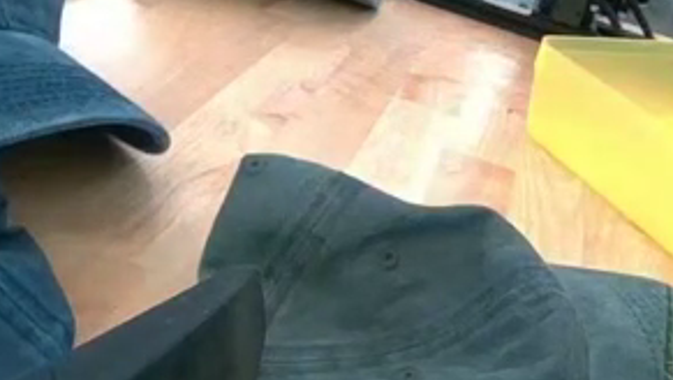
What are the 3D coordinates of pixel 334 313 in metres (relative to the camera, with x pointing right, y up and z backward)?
(0.000, -0.043, -0.267)

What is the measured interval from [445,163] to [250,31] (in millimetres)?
206

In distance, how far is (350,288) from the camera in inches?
10.64

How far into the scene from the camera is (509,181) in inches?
18.08

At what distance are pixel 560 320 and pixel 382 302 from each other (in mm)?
64

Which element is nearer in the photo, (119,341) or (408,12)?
(119,341)

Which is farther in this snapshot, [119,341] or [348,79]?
[348,79]

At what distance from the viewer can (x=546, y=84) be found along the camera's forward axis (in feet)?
1.605

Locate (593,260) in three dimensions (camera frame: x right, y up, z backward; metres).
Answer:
(0.142, -0.039, -0.402)

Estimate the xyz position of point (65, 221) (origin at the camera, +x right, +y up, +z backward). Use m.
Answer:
(-0.111, -0.012, -0.332)

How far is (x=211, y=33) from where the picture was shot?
562 millimetres

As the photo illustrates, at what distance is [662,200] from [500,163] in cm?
10.6

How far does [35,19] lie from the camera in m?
0.345

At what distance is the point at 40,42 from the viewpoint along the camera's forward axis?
0.320 m

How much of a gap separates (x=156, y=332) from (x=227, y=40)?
48.8cm

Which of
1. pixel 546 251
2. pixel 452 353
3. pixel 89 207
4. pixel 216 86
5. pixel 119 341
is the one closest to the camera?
pixel 119 341

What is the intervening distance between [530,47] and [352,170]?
34.4 cm

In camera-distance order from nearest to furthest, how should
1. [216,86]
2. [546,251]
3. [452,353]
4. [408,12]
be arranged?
[452,353], [546,251], [216,86], [408,12]

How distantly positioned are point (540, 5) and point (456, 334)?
564 mm

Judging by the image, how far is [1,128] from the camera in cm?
27.3

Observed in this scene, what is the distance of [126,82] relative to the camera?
471 mm

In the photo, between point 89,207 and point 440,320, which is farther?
point 89,207

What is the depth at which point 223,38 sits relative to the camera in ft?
1.830
